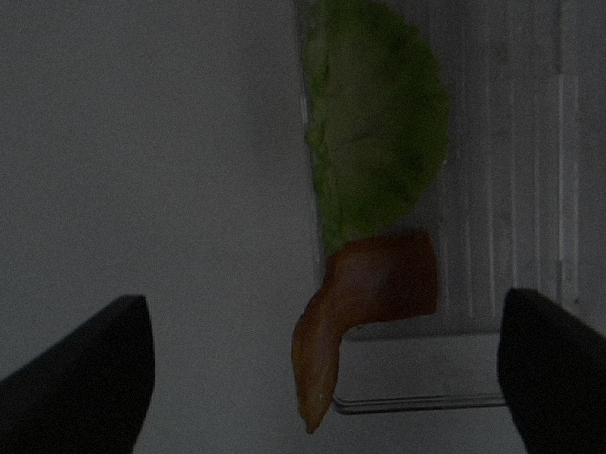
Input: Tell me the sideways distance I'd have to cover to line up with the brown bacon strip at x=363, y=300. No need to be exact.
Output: right: 0.02 metres
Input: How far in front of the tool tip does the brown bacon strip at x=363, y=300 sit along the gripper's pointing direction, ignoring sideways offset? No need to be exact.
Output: 0.14 metres
